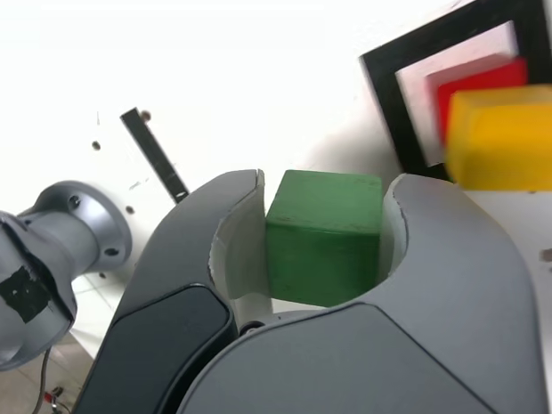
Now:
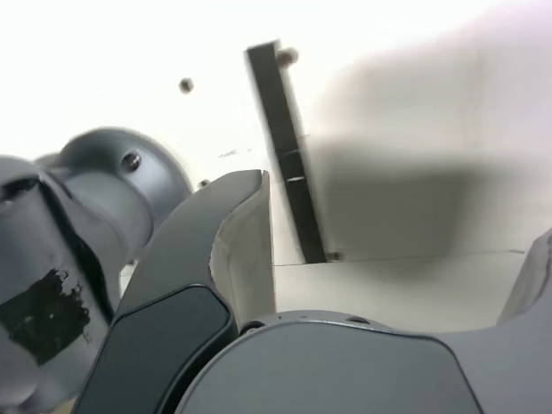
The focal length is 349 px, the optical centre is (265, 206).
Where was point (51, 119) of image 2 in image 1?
[28, 182]
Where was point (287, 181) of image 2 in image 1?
[176, 196]
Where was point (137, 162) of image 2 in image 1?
[79, 201]
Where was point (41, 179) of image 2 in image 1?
[3, 220]
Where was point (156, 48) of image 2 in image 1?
[72, 125]
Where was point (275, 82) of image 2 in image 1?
[145, 133]
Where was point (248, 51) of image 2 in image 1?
[122, 116]
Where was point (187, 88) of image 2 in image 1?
[97, 147]
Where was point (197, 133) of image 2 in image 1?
[112, 175]
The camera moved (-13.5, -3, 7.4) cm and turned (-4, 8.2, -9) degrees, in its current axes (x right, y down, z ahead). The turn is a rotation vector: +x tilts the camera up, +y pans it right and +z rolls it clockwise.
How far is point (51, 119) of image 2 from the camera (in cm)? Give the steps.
Same point in image 1: (28, 182)
Lens distortion: small
Corrected for the turn = (28, 182) rotated by (4, -8.2, 9) degrees = (-47, 107)
Shift in x = -47 - 51 = -98 px
Pixels from centre = -47 - 265 = -312 px
Depth = (focal length * move right - pixels from centre * move ahead) / shift = (349 * (-13.5) - (-312) * 7.4) / (-98) = (-4711.5 - (-2308.8)) / (-98) = -2402.7 / (-98) = 24.5 cm
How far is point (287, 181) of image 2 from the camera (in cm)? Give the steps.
Same point in image 1: (176, 196)
Lens distortion: small
Corrected for the turn = (176, 196) rotated by (4, -8.2, 9) degrees = (125, 152)
Shift in x = 125 - 287 = -162 px
Pixels from centre = 125 - 265 = -140 px
Depth = (focal length * move right - pixels from centre * move ahead) / shift = (349 * (-13.5) - (-140) * 7.4) / (-162) = (-4711.5 - (-1036)) / (-162) = -3675.5 / (-162) = 22.7 cm
